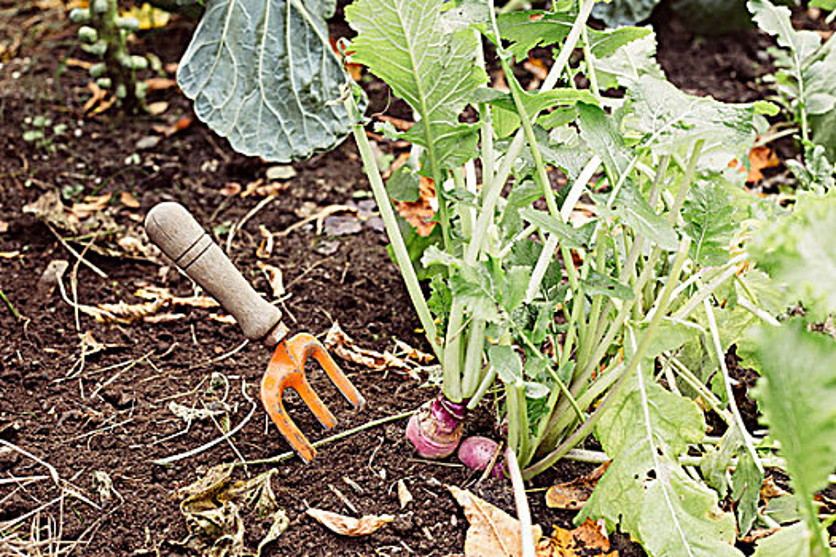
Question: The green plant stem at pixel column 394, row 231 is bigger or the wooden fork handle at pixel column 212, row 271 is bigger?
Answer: Going with the green plant stem.

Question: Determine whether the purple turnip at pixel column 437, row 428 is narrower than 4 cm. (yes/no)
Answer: No

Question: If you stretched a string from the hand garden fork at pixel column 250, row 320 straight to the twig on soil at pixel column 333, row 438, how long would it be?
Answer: It's about 13.9 cm.

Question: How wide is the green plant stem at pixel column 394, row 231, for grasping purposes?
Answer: Something like 0.9 cm.

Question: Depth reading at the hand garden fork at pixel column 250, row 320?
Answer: 119.4 cm.

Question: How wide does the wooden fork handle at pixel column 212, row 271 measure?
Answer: Best guess: 3.5 cm.

